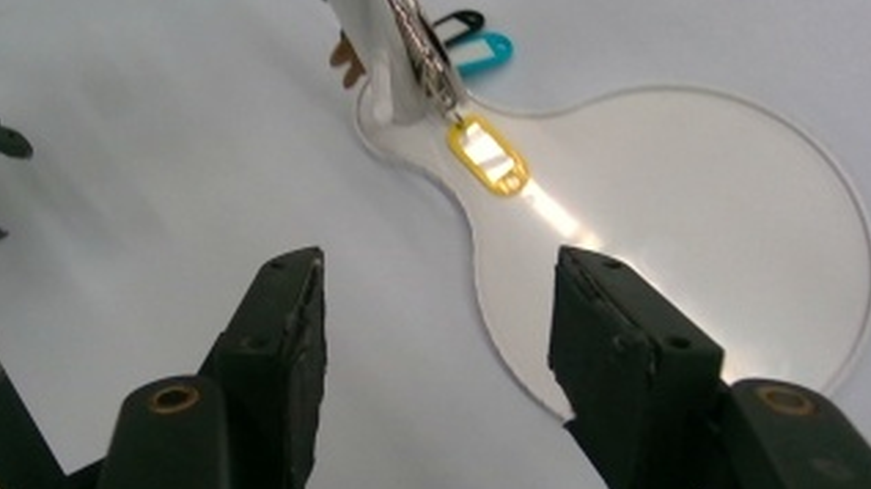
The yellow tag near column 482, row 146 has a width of 22 mm.
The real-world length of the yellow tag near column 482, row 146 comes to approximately 46 mm.
